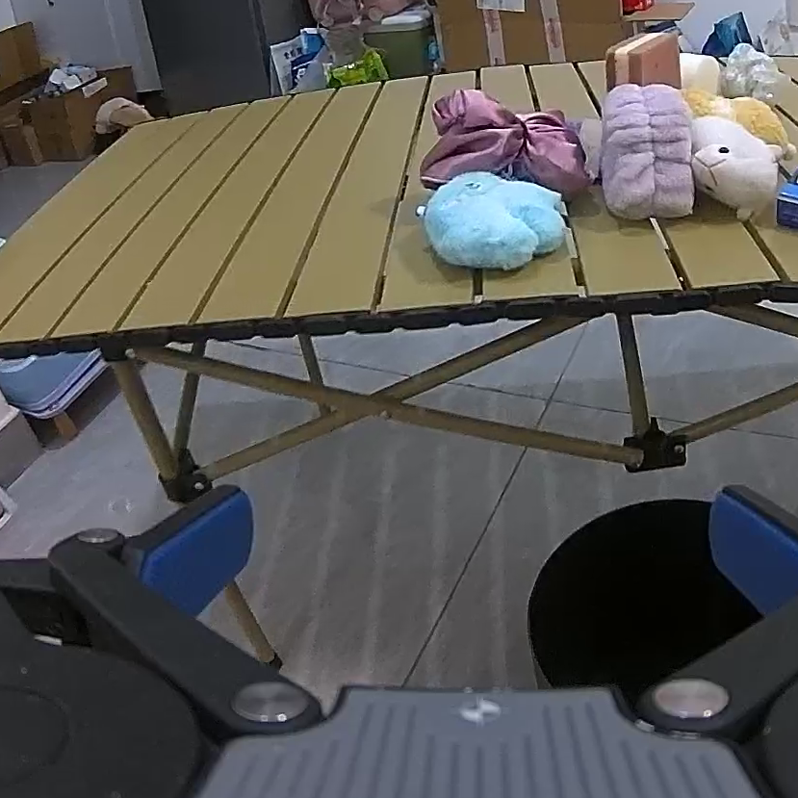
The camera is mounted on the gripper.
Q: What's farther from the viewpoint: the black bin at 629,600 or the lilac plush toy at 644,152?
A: black bin
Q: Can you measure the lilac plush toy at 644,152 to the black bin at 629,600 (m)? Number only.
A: 0.395
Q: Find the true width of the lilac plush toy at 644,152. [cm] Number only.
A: 6.0
